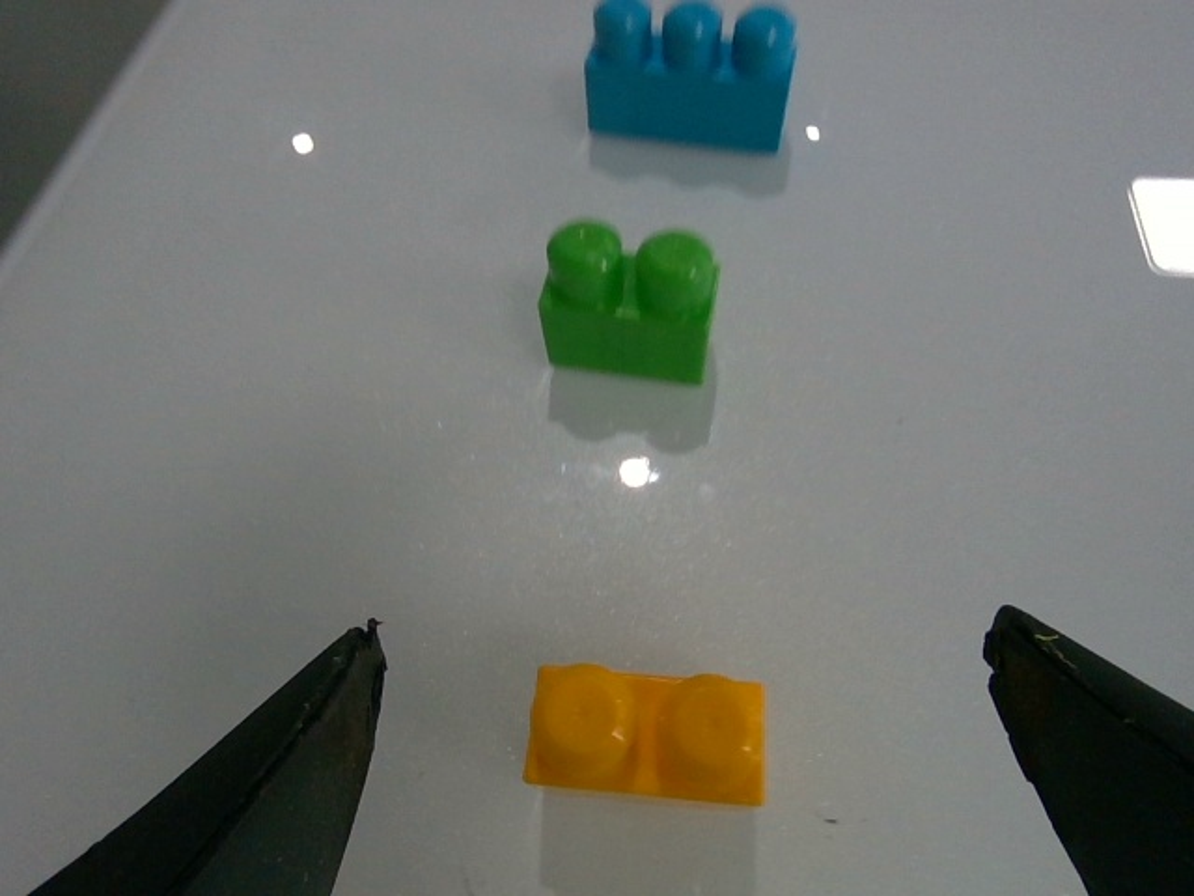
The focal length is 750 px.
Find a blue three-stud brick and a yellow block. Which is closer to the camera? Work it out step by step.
Blue three-stud brick: at (691, 77), depth ≈ 33.8 cm
Yellow block: at (648, 738), depth ≈ 19.0 cm
Depths: 19.0 < 33.8
Answer: yellow block
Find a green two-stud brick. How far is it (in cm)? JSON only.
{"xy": [629, 305], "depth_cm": 27.1}
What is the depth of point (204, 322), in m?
0.335
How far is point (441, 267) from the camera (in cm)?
34.1
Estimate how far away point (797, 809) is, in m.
0.226
